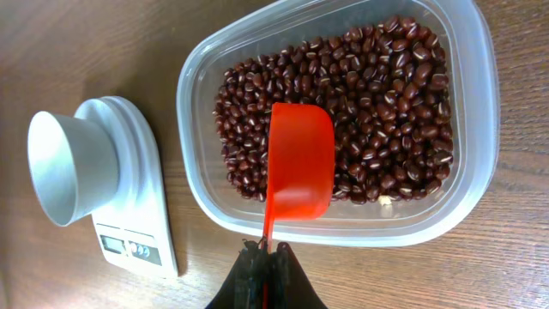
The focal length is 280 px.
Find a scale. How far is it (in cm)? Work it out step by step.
Location: (130, 219)
Edge pixels: (110, 96), (140, 273)
Apparent size = √((140 - 110)² + (273 - 96)²) = 180 px
True size ≈ 22.0 cm
Depth = focal length × true size / apparent size = 280 × 22.0 / 180 = 34.2 cm
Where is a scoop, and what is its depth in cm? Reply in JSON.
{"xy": [302, 142], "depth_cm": 11.5}
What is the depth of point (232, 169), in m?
0.190
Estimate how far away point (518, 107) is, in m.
0.146
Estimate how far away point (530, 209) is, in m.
0.148
